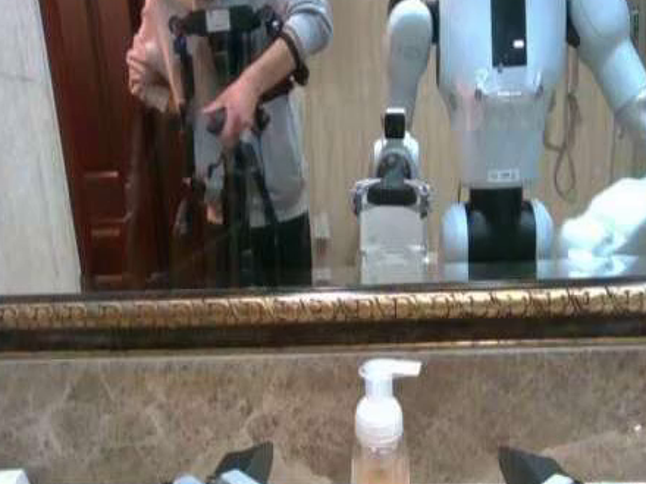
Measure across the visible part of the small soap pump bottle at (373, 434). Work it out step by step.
Physical span ≈ 3.9 cm
Endpoints: (355, 433), (402, 437)
Apparent span = √((402 − 355)² + (437 − 433)²) = 47 px
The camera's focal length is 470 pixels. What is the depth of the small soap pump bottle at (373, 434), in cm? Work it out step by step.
Depth = focal length × physical span / apparent span = 470 × 3.9 / 47 = 39.0 cm
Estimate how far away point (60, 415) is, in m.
0.527
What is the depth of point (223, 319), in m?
0.488
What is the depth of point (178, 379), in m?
0.510
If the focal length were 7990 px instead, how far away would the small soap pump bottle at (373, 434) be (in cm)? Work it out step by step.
Depth = focal length × physical span / apparent span = 7990 × 3.9 / 47 = 663.0 cm
